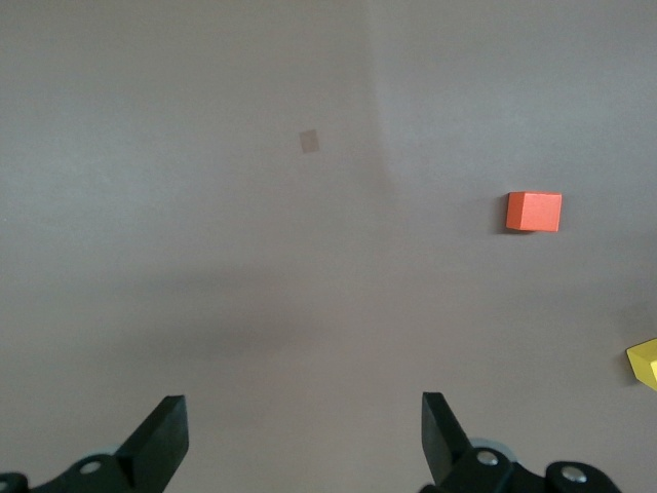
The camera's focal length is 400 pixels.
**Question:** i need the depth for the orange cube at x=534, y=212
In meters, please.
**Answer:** The orange cube at x=534, y=212 sits about 0.504 m away.

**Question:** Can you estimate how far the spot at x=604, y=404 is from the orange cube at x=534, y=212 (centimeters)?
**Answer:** It's about 32.1 cm.

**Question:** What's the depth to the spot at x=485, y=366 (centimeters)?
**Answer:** It's about 58.1 cm away.

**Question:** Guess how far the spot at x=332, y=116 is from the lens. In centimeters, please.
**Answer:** 54.1 cm, roughly.

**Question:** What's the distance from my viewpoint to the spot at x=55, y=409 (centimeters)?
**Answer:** About 61.5 cm from the camera.

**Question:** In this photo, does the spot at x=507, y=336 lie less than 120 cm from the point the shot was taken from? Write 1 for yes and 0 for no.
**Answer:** 1

